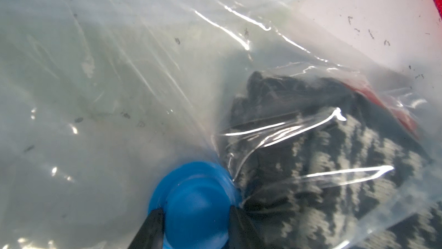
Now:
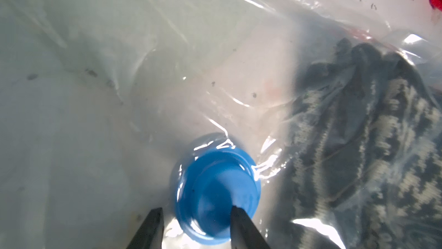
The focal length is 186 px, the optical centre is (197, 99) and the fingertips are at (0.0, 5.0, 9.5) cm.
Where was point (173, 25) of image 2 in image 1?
[196, 71]
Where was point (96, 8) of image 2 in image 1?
[132, 61]
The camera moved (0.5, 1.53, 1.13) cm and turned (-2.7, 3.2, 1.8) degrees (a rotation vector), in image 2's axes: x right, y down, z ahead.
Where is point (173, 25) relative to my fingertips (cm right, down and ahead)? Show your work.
In image 1: (196, 71)
Lens distortion: small
Corrected for the turn = (196, 71) rotated by (2.7, -3.2, -1.8) degrees = (185, 62)
Shift in y = 62 - 25 = 37 px
Pixels from centre = 62 - 99 = -37 px
Depth = (focal length * move down - pixels from centre * move ahead) / shift = (186 * 1.53 - (-37) * 1.13) / 37 = (284.58 - (-41.81)) / 37 = 326.39 / 37 = 8.8 cm
Right of the camera ≈ -1.2 cm
Down from the camera ≈ -3.3 cm
Offset = (right, down, depth) - fingertips = (-1.2, -3.3, 8.8) - (0.0, 5.0, 9.5) = (-1.2, -8.3, -0.7) cm
Between the fingers? no
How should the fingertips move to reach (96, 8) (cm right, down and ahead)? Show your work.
In image 1: (132, 61)
Lens distortion: small
Corrected for the turn = (132, 61) rotated by (2.7, -3.2, -1.8) degrees = (118, 53)
Shift in y = 53 - 8 = 45 px
Pixels from centre = 53 - 99 = -46 px
Depth = (focal length * move down - pixels from centre * move ahead) / shift = (186 * 1.53 - (-46) * 1.13) / 45 = (284.58 - (-51.98)) / 45 = 336.56 / 45 = 7.5 cm
Right of the camera ≈ -4.1 cm
Down from the camera ≈ -3.5 cm
Offset = (right, down, depth) - fingertips = (-4.1, -3.5, 7.5) - (0.0, 5.0, 9.5) = (-4.1, -8.5, -2.0) cm
Between the fingers? no
